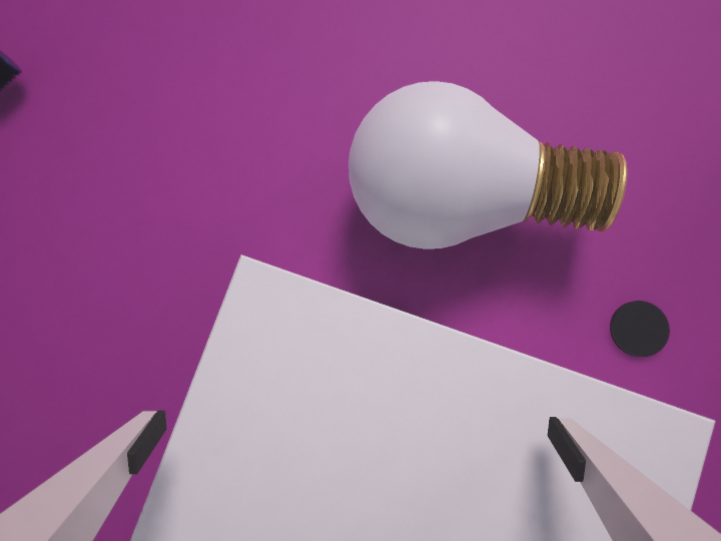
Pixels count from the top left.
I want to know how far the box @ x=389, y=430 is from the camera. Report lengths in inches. Close to 6.5in.
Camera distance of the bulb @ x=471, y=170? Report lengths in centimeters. Depth: 15.3cm.
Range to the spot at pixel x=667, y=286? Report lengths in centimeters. Looks like 19.2cm.
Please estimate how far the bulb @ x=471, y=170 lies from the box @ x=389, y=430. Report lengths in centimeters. Just about 8.1cm.
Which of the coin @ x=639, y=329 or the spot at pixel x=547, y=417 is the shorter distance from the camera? Closer: the spot at pixel x=547, y=417
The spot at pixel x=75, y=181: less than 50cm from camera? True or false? True.
